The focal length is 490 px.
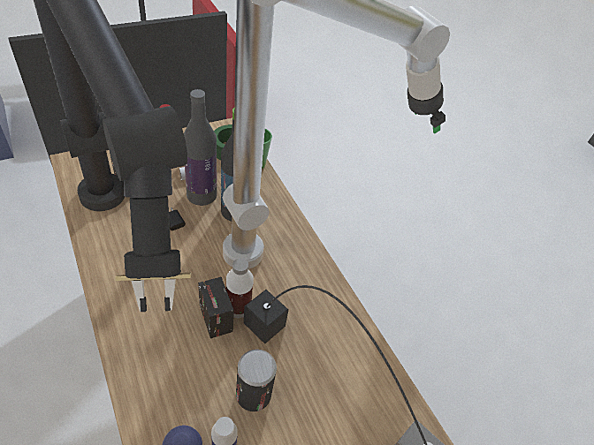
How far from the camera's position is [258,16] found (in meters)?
0.675

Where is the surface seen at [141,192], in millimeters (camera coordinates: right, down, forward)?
(-201, -38, 623)

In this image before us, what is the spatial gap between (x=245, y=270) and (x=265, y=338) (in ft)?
0.499

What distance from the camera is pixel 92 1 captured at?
0.654 m

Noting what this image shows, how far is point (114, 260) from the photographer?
1.068 meters

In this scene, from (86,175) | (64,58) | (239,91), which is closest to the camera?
(239,91)

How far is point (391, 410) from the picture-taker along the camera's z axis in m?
0.923

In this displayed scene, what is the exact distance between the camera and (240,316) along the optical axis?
1008 mm

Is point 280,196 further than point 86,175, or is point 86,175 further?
point 280,196

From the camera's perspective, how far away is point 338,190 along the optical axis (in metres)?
2.508

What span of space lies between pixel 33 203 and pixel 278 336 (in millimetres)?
1727

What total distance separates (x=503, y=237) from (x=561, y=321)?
1.551 ft

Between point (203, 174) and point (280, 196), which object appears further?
point (280, 196)

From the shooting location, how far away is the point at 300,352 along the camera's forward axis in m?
0.977

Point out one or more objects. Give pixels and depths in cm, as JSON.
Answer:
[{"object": "charger", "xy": [175, 220], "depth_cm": 114.4}, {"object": "bottle", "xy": [224, 432], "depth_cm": 77.0}, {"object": "can", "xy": [255, 380], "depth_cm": 80.2}]

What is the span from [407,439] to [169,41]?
114.2cm

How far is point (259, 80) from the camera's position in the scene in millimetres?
754

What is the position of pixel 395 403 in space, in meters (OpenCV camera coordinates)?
(0.186, 0.345, 0.932)
